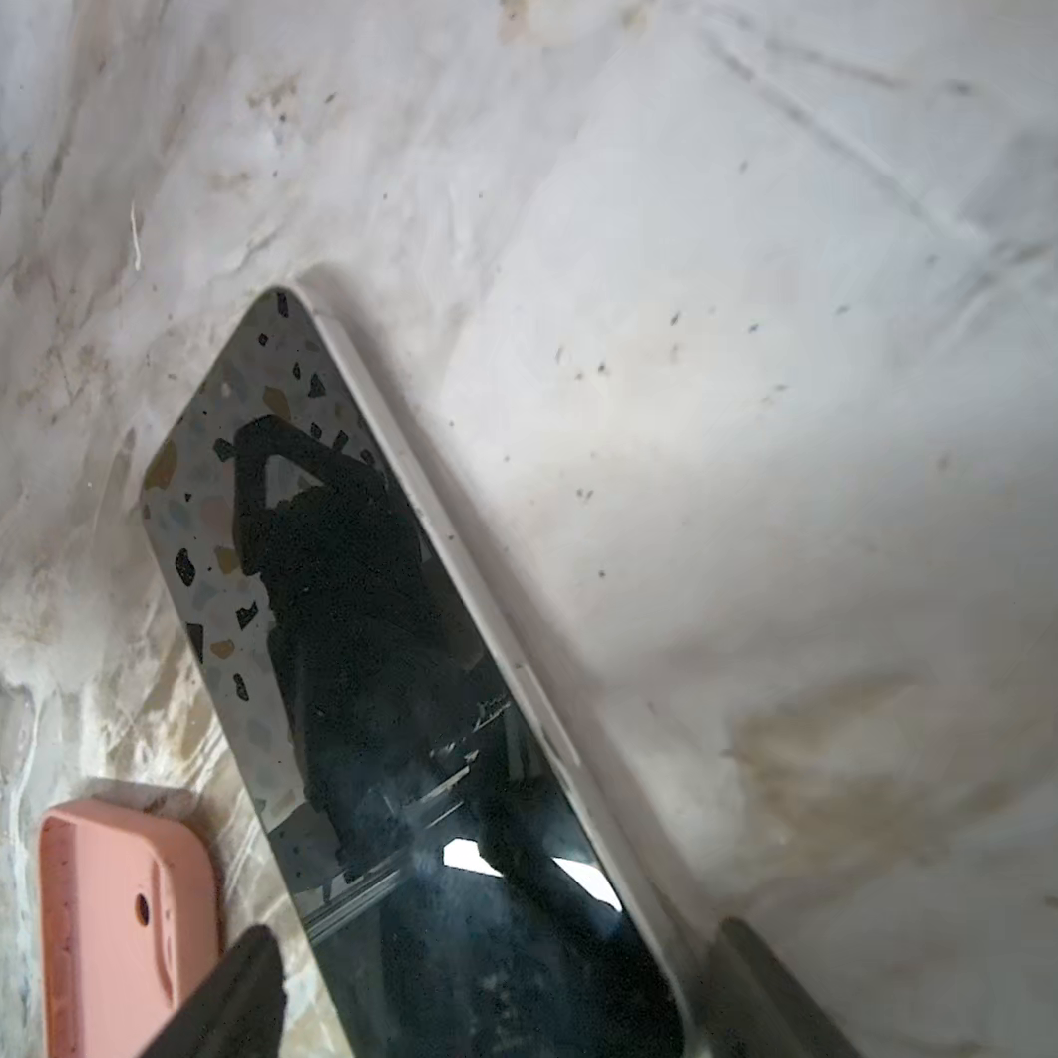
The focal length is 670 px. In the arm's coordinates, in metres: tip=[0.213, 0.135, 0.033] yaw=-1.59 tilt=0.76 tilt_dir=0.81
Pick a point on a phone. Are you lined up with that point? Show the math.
Phone: pixel (383, 708)
Spot straight below the gripper: (540, 921)
Gap right in the picture ≈ -0.033 m
Gap up in the picture ≈ 0.028 m
Picture right, in the arm's axes = (cos(yaw), sin(yaw)) = (cos(-1.59), sin(-1.59)) = (-0.019, -1.000)
Picture up, in the arm's axes = (-sin(yaw), cos(yaw)) = (1.000, -0.019)
Move = gap right × picture right + gap up × picture up = -0.033 × (-0.019, -1.000) + 0.028 × (1.000, -0.019) = (0.029, 0.032) m
Target = tip + move = (0.213, 0.135) + (0.029, 0.032) = (0.242, 0.167) m
Length of the move = √(0.029² + 0.032²) = 0.043 m
Lined up (within 0.02 m)? 0.043 ≥ 0.02, so no
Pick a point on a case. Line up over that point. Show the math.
Case: pixel (119, 947)
Spot straight below the gripper: (540, 921)
Gap right in the picture ≈ -0.138 m
Gap up in the picture ≈ -0.044 m
Picture right, in the arm's axes = (cos(yaw), sin(yaw)) = (cos(-1.59), sin(-1.59)) = (-0.019, -1.000)
Picture up, in the arm's axes = (-sin(yaw), cos(yaw)) = (1.000, -0.019)
Move = gap right × picture right + gap up × picture up = -0.138 × (-0.019, -1.000) + (-0.044) × (1.000, -0.019) = (-0.041, 0.139) m
Target = tip + move = (0.213, 0.135) + (-0.041, 0.139) = (0.172, 0.274) m
Length of the move = √((-0.041)² + 0.139²) = 0.145 m
Lined up already (within 0.02 m)? 0.145 ≥ 0.02, so no
